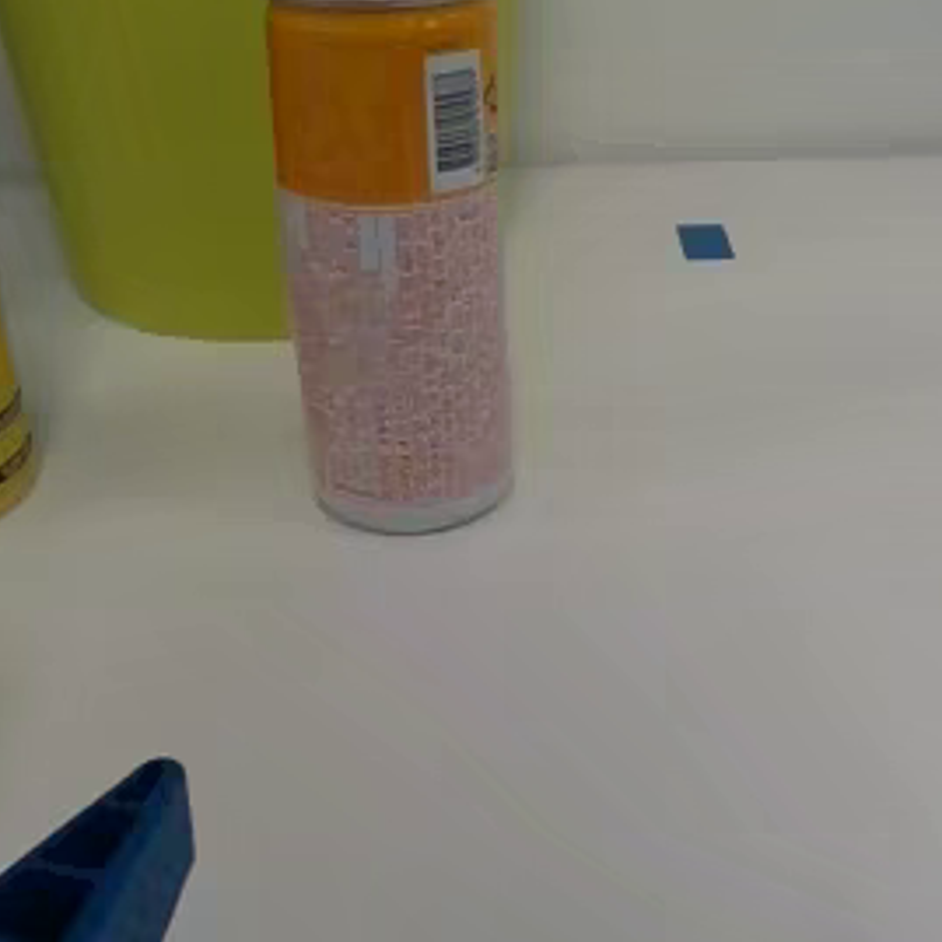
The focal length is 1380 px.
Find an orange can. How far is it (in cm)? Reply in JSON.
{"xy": [383, 110], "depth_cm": 29.4}
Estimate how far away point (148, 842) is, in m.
0.136
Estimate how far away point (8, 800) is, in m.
0.263
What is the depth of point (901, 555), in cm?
34.1
